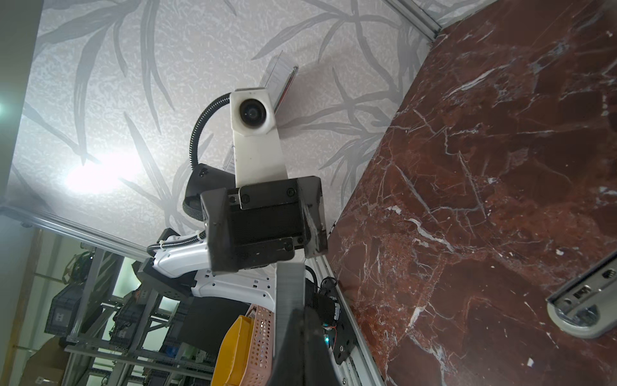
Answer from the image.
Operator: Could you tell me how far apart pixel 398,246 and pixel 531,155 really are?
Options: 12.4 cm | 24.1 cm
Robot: 24.1 cm
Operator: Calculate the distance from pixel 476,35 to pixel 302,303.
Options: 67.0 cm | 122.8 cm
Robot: 67.0 cm
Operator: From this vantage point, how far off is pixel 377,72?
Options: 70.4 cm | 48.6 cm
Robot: 70.4 cm
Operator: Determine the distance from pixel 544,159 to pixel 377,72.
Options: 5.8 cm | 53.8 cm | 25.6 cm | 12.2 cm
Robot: 53.8 cm
